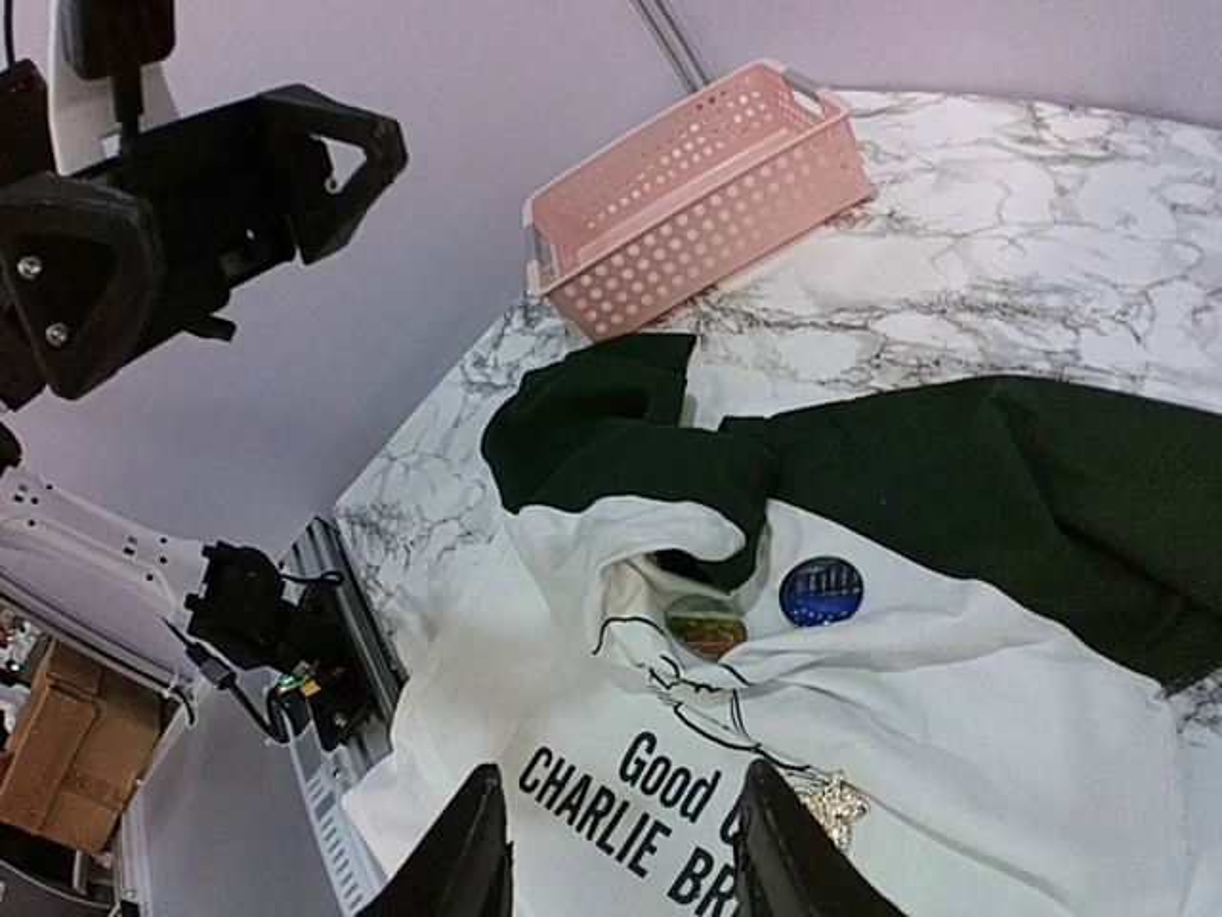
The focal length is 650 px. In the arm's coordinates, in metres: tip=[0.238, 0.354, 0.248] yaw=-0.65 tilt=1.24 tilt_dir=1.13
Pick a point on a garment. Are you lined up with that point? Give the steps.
Garment: at (990, 736)
Where the gripper would land if it went straight down: (877, 863)
Offset right in the image ≈ 0.058 m
Offset up in the image ≈ 0.041 m
Image right, in the arm's axes = (cos(yaw), sin(yaw)) = (cos(-0.65), sin(-0.65)) = (0.796, -0.605)
Image up, in the arm's axes = (-sin(yaw), cos(yaw)) = (0.605, 0.796)
Move = offset right × image right + offset up × image up = 0.058 × (0.796, -0.605) + 0.041 × (0.605, 0.796) = (0.071, -0.002) m
Target = tip + move = (0.238, 0.354) + (0.071, -0.002) = (0.309, 0.352) m
Distance to move = √(0.071² + (-0.002)²) = 0.071 m
Lined up (within 0.02 m)? 0.071 ≥ 0.02, so no
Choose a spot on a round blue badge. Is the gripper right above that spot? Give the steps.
Round blue badge: at (821, 591)
Where the gripper would land if it went straight down: (877, 863)
Offset right in the image ≈ -0.002 m
Offset up in the image ≈ 0.138 m
Image right, in the arm's axes = (cos(yaw), sin(yaw)) = (cos(-0.65), sin(-0.65)) = (0.796, -0.605)
Image up, in the arm's axes = (-sin(yaw), cos(yaw)) = (0.605, 0.796)
Move = offset right × image right + offset up × image up = -0.002 × (0.796, -0.605) + 0.138 × (0.605, 0.796) = (0.082, 0.111) m
Target = tip + move = (0.238, 0.354) + (0.082, 0.111) = (0.320, 0.465) m
Distance to move = √(0.082² + 0.111²) = 0.138 m
Lined up (within 0.02 m)? 0.138 ≥ 0.02, so no
